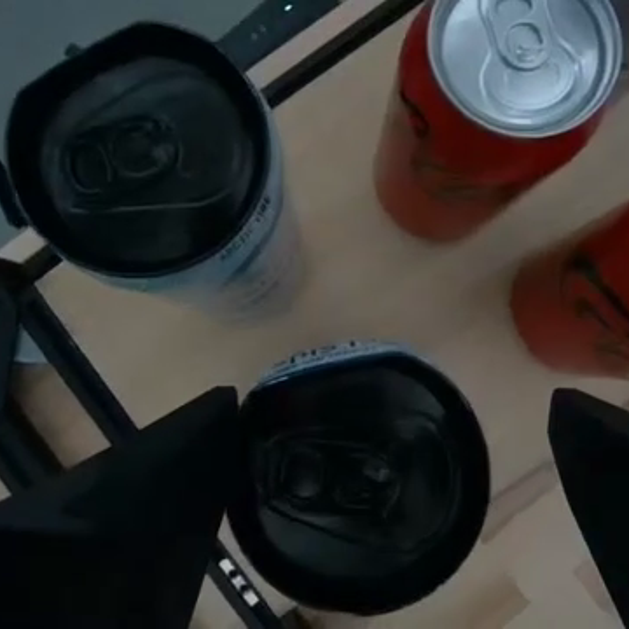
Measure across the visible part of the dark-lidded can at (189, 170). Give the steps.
Actual size: about 5.3 cm
Opposite edges: (24, 212), (280, 148)
Apparent size = sqrt((280 - 24)^2 + (212 - 148)^2) = 264 px
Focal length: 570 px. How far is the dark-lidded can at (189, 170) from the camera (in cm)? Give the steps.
Depth = focal length * actual size / apparent size = 570 * 5.3 / 264 = 11.4 cm
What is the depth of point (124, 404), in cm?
26.7
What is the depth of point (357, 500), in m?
0.097
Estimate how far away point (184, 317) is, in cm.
27.0
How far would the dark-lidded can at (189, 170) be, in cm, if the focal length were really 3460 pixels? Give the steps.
Depth = focal length * actual size / apparent size = 3460 * 5.3 / 264 = 69.5 cm
